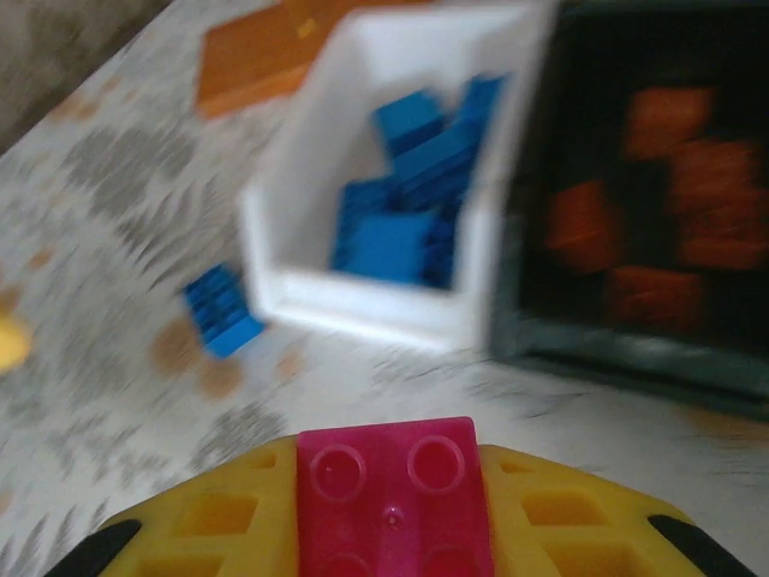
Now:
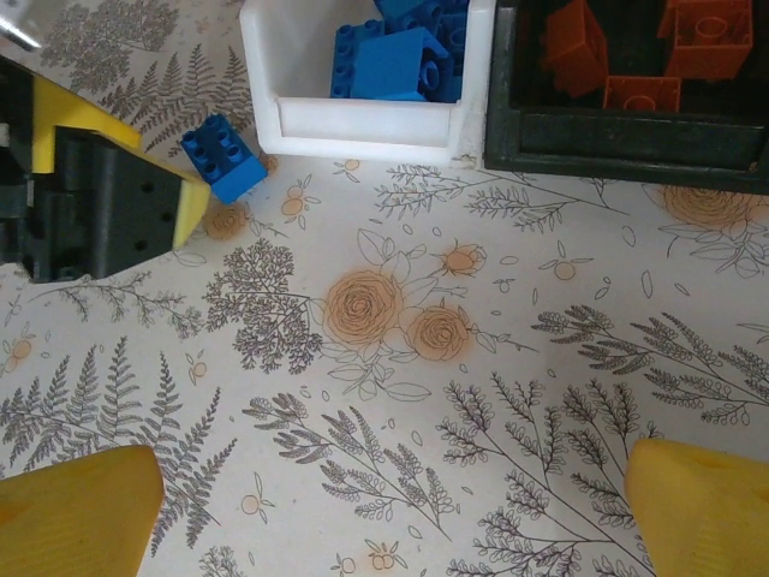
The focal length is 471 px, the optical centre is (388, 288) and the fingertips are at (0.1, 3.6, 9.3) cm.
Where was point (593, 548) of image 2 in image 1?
out of view
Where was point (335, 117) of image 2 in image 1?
[334, 294]
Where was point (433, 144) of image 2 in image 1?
[433, 330]
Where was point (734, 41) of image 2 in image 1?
[745, 238]
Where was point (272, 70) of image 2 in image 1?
[272, 242]
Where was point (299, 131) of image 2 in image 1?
[299, 301]
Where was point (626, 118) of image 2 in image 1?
[631, 335]
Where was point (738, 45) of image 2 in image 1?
[749, 243]
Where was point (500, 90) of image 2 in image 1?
[504, 293]
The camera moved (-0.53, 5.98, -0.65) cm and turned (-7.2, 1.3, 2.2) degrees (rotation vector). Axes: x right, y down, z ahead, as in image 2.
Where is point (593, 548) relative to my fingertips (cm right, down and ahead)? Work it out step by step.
Match in image 1: out of view, so can't triangulate
Depth by eye ≈ 17.4 cm
Right of the camera ≈ 7.7 cm
Down from the camera ≈ 9.8 cm
From the fingertips = (right, down, depth) − fingertips = (7.7, 9.8, 17.4) − (0.1, 3.6, 9.3) = (7.6, 6.2, 8.1) cm
Would closing now pinch that exact spot? no
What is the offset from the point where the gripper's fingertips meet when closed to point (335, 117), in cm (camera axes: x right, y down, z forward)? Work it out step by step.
Match in image 1: (334, 294)
Lens distortion: small
Corrected for the turn = (334, 294) rotated by (7.2, -1.3, -2.2) degrees = (322, 237)
Disparity in y = 237 − 117 = 120 px
Pixels from centre = 237 − 288 = -51 px
Depth = (focal length × move down − pixels from centre × move ahead) / disparity = (471 × 5.98 − (-51) × (-0.65)) / 120 = (2816.58 − 33.15) / 120 = 2783.43 / 120 = 23.2 cm
Right of the camera = (x − centre x) × depth / focal length = (335 − 388) × 23.2 / 471 = -2.6 cm
Down from the camera = (y − centre y) × depth / focal length = (117 − 288) × 23.2 / 471 = -8.4 cm
From the fingertips = (right, down, depth) − fingertips = (-2.6, -8.4, 23.2) − (0.1, 3.6, 9.3) = (-2.7, -12.0, 13.9) cm
Would closing now pinch that exact spot? no
